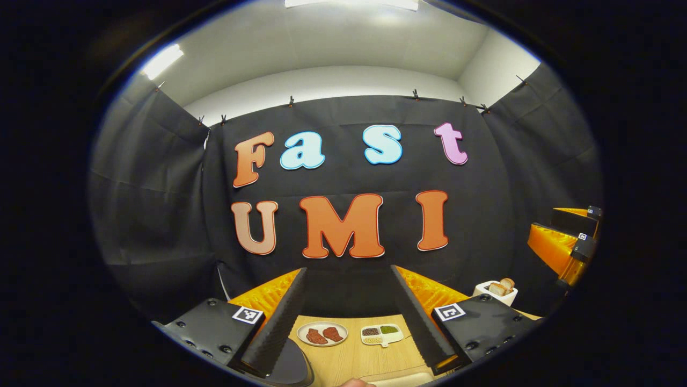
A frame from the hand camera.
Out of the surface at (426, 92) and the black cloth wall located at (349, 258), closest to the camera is the black cloth wall located at (349, 258).
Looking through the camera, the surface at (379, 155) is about 30.5 inches away.
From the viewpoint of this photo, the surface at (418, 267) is 26.4 inches away.
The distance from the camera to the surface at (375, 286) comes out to 27.0 inches.
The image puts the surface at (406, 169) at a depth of 30.0 inches.
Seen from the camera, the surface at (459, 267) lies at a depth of 24.2 inches.
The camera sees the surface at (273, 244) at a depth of 30.6 inches.
